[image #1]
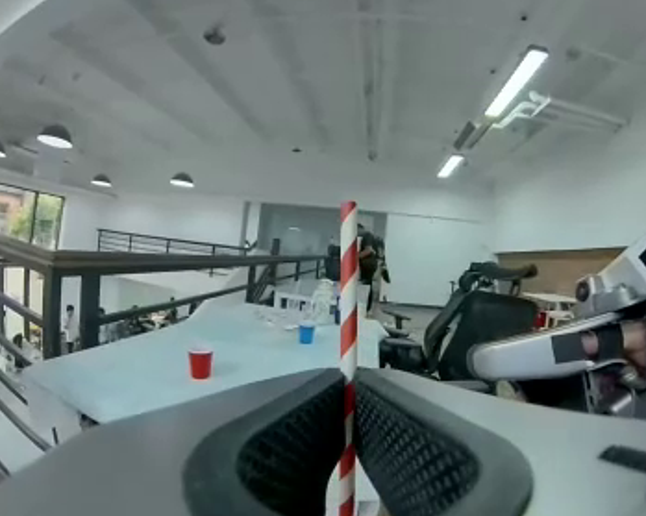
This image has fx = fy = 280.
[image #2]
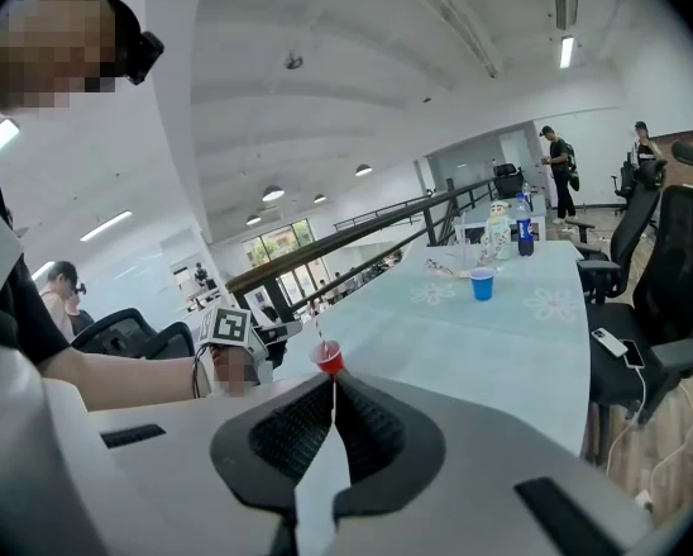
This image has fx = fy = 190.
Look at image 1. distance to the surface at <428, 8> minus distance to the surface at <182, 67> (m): -1.3
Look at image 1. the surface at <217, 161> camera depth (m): 6.1
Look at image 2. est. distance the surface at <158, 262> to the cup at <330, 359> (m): 5.5
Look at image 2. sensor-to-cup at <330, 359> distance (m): 0.4
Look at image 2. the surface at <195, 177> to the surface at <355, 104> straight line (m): 4.1
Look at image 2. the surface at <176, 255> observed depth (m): 3.8
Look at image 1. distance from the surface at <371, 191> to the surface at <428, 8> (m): 4.1
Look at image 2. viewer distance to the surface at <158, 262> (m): 3.4
